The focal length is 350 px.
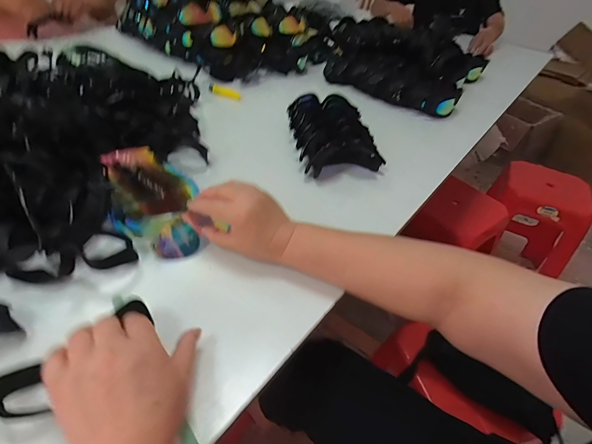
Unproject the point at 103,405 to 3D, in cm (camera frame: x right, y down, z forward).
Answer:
(-13.8, 13.2, 25.1)

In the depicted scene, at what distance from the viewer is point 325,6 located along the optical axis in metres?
1.521

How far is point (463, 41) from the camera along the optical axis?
1558 mm

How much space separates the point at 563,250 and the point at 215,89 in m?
1.287

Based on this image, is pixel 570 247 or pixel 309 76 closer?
pixel 309 76

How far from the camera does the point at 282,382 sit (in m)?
0.547

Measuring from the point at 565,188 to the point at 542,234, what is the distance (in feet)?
1.229

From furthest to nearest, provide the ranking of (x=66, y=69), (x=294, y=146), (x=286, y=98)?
(x=66, y=69) → (x=286, y=98) → (x=294, y=146)

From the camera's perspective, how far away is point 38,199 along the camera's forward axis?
16.96 inches

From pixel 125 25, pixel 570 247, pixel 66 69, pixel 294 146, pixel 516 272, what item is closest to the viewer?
pixel 516 272

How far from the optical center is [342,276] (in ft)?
1.344

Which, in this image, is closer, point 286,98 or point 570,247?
point 286,98

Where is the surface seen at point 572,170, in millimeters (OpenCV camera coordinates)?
(1540, -289, 1950)

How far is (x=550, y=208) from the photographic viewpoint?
1.151 m

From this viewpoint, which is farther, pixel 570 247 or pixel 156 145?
pixel 570 247

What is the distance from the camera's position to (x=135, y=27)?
3.455 ft

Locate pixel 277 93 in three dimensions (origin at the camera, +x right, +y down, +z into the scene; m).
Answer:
(-0.044, -0.308, 0.840)

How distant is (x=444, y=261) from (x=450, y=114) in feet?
2.070

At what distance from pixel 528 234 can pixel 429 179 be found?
2.879 feet

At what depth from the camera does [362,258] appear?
398 millimetres

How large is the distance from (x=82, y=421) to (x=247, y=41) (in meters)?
0.970

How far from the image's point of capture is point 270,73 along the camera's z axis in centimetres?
98.1

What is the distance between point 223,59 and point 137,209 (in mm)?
626
